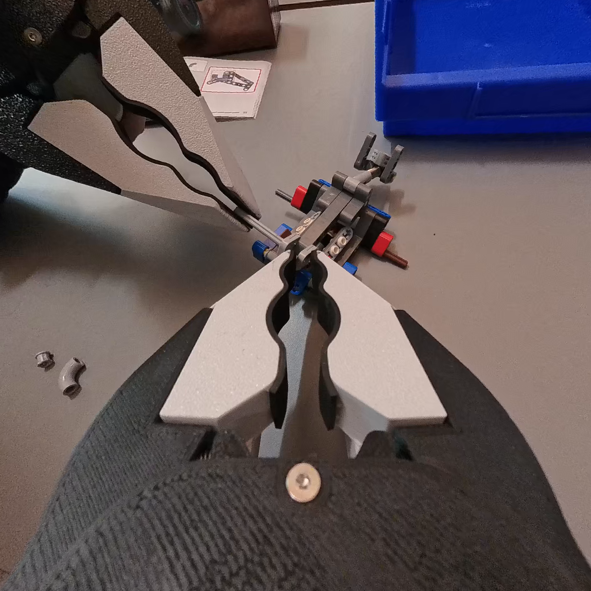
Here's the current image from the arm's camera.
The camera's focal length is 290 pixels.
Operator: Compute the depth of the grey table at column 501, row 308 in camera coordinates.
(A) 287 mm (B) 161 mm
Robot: (B) 161 mm
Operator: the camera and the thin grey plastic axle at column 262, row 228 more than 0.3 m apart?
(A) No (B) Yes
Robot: (A) No
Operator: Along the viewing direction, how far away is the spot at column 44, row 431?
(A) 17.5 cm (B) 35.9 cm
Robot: (A) 17.5 cm
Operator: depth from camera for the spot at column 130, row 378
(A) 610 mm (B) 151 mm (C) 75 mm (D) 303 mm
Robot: (C) 75 mm
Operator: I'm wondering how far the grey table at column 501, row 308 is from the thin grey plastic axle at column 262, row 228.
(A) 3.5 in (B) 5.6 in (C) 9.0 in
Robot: (B) 5.6 in
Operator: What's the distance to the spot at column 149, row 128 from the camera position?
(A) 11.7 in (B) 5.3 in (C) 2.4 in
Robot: (A) 11.7 in
